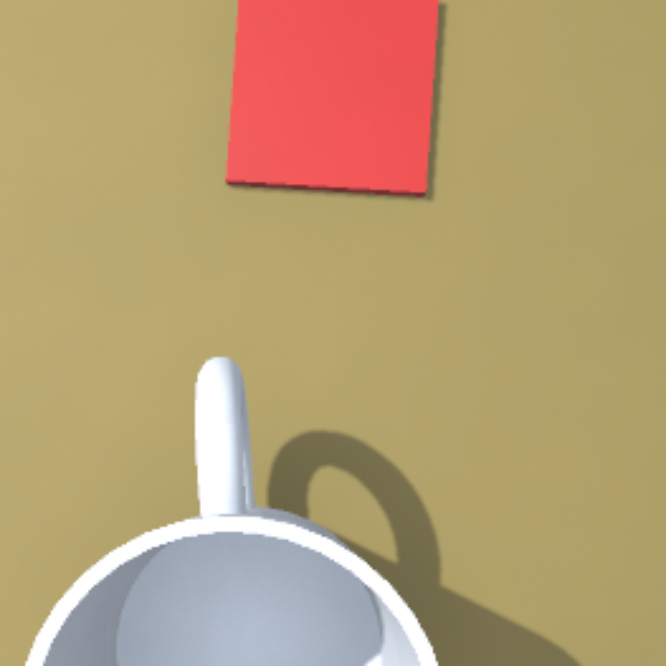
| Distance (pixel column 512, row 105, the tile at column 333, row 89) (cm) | 5.4 |
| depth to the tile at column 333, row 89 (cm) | 27.4 |
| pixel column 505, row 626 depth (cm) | 25.3 |
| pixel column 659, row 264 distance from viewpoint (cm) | 27.5 |
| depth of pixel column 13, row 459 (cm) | 25.3 |
